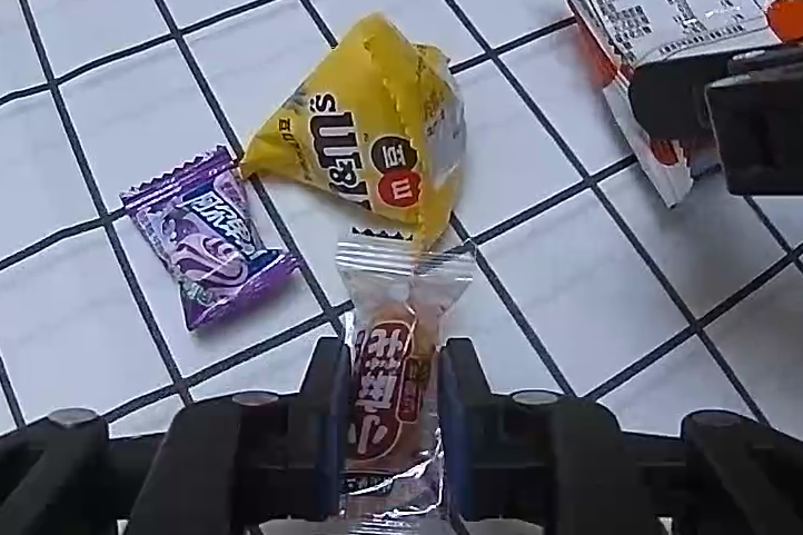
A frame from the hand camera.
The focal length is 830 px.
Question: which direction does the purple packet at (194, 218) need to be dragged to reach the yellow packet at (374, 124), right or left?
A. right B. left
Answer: A.

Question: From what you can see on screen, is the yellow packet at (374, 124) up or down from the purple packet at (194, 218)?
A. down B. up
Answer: B.

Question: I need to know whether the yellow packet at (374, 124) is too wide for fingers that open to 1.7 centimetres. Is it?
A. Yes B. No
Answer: A.

